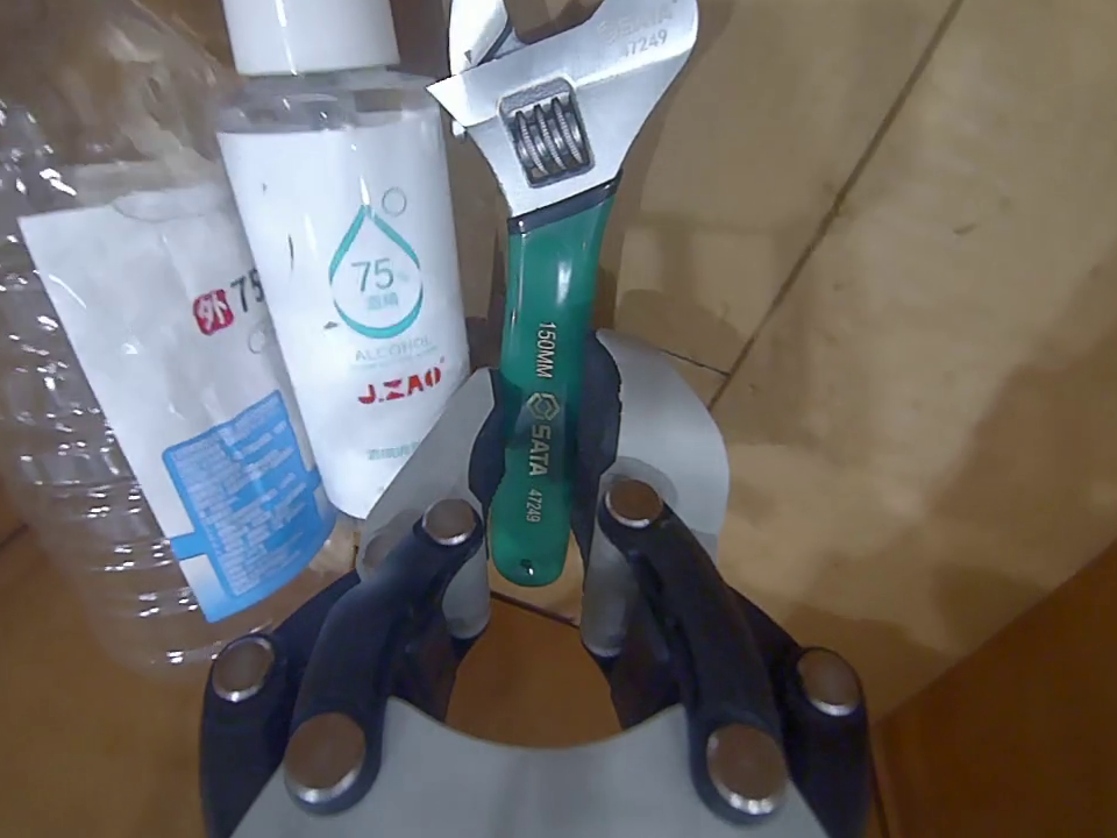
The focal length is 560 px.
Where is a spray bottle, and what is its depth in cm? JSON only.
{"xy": [341, 250], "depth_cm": 9.8}
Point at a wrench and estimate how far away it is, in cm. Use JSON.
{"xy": [571, 121], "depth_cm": 9.6}
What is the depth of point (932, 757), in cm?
16.6
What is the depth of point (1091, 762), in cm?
11.9
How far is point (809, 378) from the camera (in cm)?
13.3
